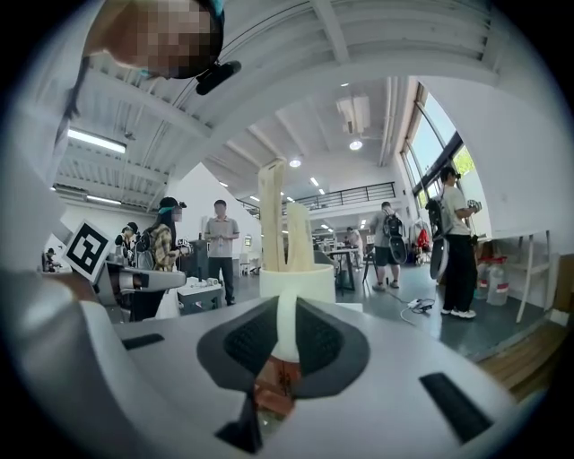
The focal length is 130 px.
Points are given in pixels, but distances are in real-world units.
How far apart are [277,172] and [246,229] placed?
205.72 inches

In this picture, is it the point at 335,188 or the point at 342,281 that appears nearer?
the point at 342,281

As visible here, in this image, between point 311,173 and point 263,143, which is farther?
point 311,173

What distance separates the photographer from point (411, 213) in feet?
13.900

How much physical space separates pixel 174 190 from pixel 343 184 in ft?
23.219

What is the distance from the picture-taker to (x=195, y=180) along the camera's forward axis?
10.763 ft

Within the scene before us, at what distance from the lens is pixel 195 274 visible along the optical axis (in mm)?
2213

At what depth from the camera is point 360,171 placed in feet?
20.720

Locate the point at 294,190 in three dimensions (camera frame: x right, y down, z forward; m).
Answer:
(0.355, -2.596, 8.547)

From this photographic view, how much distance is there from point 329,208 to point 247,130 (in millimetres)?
5466

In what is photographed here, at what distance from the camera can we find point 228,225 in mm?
2026

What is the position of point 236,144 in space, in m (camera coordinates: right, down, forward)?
(-2.650, -4.308, 5.868)

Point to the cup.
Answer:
[296,284]

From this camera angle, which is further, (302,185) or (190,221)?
(302,185)

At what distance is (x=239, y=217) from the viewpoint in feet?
15.601

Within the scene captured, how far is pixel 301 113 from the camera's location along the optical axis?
15.085 feet

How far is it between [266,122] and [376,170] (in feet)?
19.225

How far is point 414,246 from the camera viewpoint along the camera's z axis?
3746 millimetres
